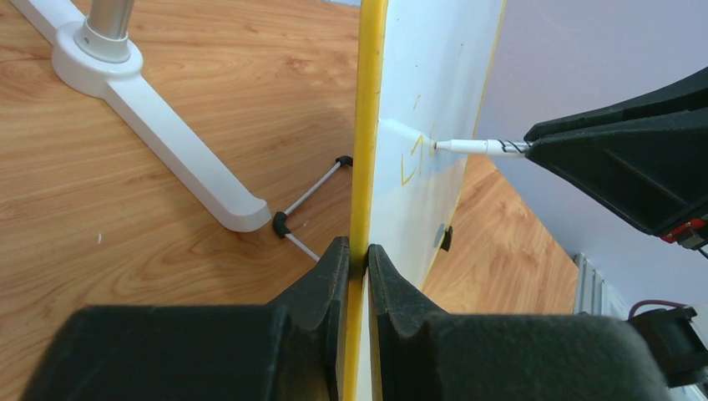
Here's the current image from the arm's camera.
- If grasping right here misses the white marker at (463, 146), should the retry be further to the right or left in the camera view?
[A] left
[B] right
- [B] right
- Is there more horizontal room between the white marker at (463, 146) and the right edge of the photo than between it and the left edge?
[A] no
[B] yes
- [A] no
